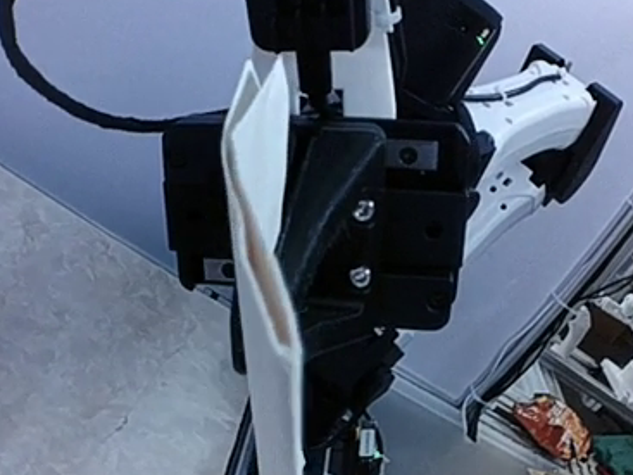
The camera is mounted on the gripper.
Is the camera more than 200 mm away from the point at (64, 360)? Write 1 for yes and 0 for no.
1
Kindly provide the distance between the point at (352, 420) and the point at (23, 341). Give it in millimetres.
337 mm.
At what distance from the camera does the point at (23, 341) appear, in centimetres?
47.3 cm.
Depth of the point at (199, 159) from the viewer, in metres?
0.191 m.
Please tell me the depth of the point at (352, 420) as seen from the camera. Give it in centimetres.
61.6 cm.
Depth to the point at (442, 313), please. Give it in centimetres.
19.8 cm.
